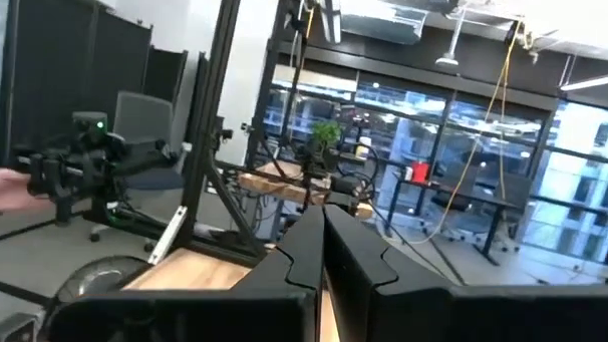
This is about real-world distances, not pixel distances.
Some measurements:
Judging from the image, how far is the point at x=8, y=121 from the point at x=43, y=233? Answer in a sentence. Going straight from the point at x=8, y=121 to the point at x=43, y=233 covers 82 cm.
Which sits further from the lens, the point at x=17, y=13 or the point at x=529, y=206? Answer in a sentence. Out of the point at x=529, y=206 and the point at x=17, y=13, the one further from the camera is the point at x=529, y=206.
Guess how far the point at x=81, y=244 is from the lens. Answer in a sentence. In camera coordinates, the point at x=81, y=244 has a depth of 231 cm.
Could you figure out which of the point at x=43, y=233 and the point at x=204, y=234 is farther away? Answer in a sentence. Of the two, the point at x=43, y=233 and the point at x=204, y=234, the farther is the point at x=43, y=233.
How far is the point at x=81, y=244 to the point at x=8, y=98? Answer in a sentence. The distance from the point at x=81, y=244 to the point at x=8, y=98 is 112 cm.
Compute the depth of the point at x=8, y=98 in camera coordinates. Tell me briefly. The point at x=8, y=98 sits 220 cm from the camera.
